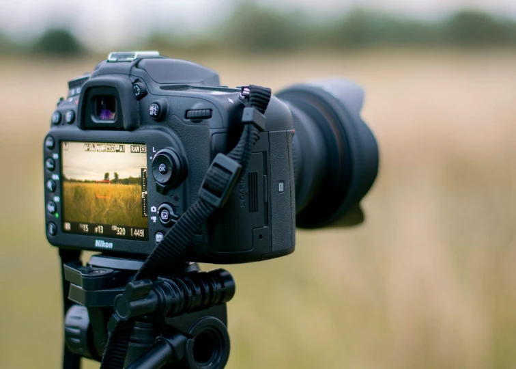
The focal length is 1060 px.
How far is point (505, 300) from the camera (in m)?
0.905
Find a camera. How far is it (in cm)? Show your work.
Position in the image: (172, 150)
Endpoints: (44, 156), (377, 161)
Span in pixels = √((377 − 44)² + (161 − 156)²) = 333 px
True span ≈ 17.1 cm
Depth = focal length × true span ÷ span in pixels = 1060 × 17.1 ÷ 333 = 54.4 cm
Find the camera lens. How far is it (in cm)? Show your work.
Position in the image: (330, 152)
Endpoints: (325, 80), (334, 225)
Span in pixels = √((334 − 325)² + (225 − 80)²) = 145 px
True span ≈ 9.3 cm
Depth = focal length × true span ÷ span in pixels = 1060 × 9.3 ÷ 145 = 68.0 cm
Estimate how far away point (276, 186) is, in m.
0.531
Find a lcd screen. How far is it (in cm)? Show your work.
Position in the image: (105, 189)
Endpoints: (89, 142), (121, 238)
Span in pixels = √((121 − 89)² + (238 − 142)²) = 101 px
True span ≈ 5.3 cm
Depth = focal length × true span ÷ span in pixels = 1060 × 5.3 ÷ 101 = 55.6 cm
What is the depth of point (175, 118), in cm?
52.1
